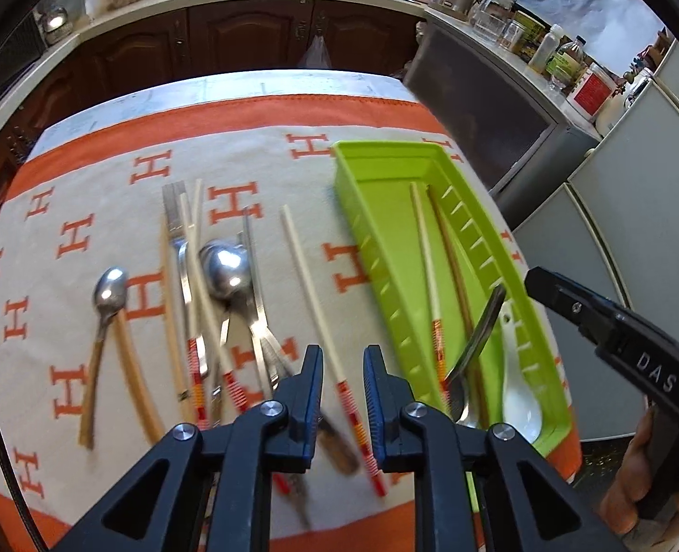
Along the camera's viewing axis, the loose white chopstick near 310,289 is 8.4 inches out.
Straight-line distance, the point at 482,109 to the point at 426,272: 24.3 inches.
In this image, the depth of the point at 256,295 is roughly 7.9 inches.
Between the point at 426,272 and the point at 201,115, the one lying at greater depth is the point at 201,115.
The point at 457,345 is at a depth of 8.5 inches.
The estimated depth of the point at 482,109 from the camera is 22.9 inches.
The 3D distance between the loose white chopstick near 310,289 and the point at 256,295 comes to 1.6 inches.
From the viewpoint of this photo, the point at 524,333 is 8.0 inches away.
